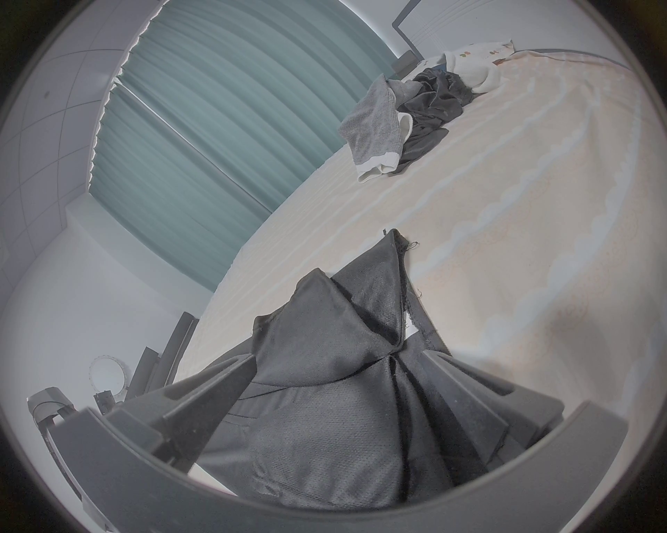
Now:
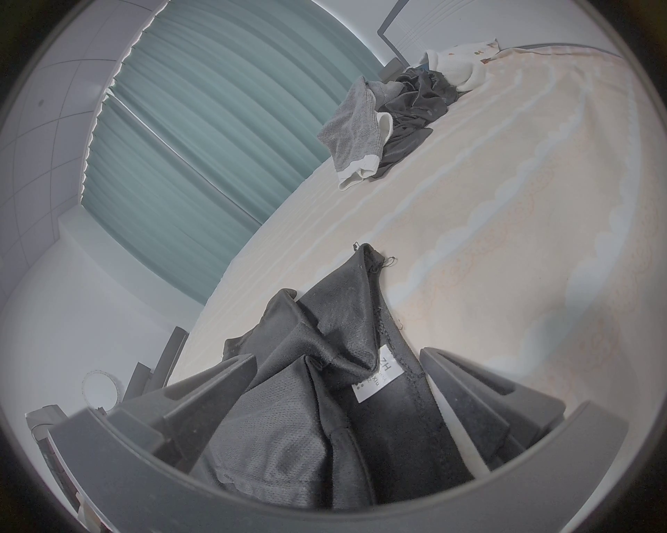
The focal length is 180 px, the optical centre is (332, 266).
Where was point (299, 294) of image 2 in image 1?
[329, 274]
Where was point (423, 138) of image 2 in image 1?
[440, 138]
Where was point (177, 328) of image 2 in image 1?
[185, 313]
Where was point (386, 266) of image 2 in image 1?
[410, 249]
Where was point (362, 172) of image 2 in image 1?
[382, 167]
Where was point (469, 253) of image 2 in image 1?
[477, 243]
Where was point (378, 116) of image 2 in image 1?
[399, 116]
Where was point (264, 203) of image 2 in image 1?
[274, 191]
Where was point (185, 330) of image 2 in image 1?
[194, 316]
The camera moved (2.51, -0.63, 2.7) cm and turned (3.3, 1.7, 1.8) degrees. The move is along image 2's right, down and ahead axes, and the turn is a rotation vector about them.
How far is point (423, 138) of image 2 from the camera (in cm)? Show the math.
Same point in image 1: (440, 138)
Lens distortion: too large to triangulate
Depth by eye: about 22.4 cm
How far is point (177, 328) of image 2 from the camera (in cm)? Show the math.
Same point in image 1: (185, 313)
Lens distortion: too large to triangulate
Depth by eye: about 178.4 cm
